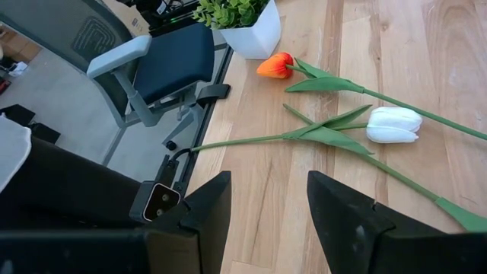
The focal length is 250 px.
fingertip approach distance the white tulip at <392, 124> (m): 0.119
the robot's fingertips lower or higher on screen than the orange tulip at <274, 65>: lower
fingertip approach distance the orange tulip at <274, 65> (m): 0.251
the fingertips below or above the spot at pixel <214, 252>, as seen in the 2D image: above
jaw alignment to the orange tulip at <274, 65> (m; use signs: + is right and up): [0.029, 0.032]
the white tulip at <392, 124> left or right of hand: right
